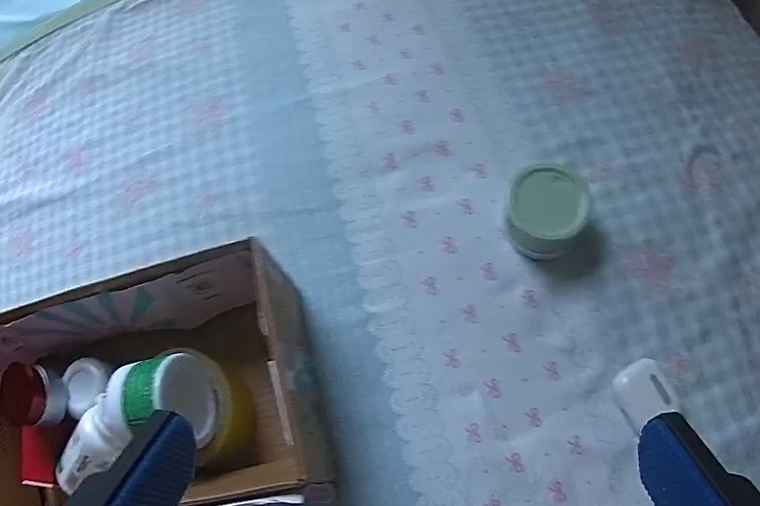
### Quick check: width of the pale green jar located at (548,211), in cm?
6.8 cm

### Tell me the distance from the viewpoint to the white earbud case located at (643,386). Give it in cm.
36.6 cm

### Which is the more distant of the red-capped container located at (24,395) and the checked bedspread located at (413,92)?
the checked bedspread

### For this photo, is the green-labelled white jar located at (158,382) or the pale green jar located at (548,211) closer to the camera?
the green-labelled white jar

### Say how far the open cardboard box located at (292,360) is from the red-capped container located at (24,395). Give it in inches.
9.2 in

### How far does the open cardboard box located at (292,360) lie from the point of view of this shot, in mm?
349 mm

